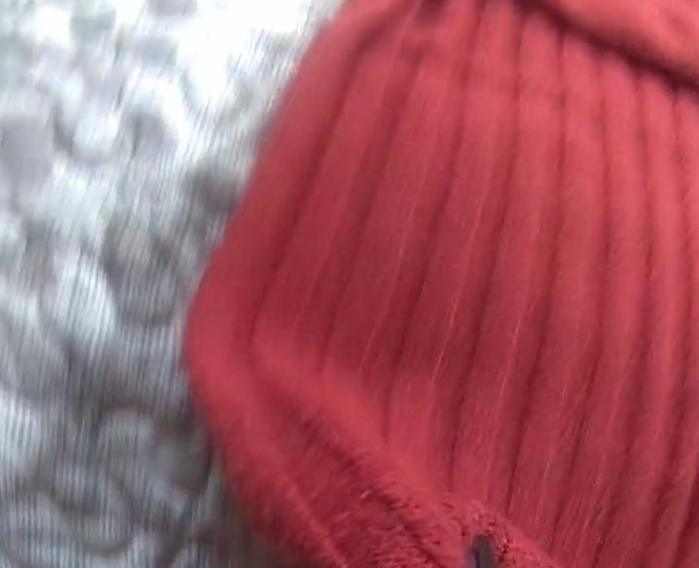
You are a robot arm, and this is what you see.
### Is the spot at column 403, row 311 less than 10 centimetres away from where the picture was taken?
No.

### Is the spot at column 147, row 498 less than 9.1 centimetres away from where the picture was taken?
No.

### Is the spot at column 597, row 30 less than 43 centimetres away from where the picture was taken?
Yes.

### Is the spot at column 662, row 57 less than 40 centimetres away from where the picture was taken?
Yes.

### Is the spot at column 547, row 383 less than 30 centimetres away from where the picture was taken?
Yes.

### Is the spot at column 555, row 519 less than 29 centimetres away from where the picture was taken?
Yes.

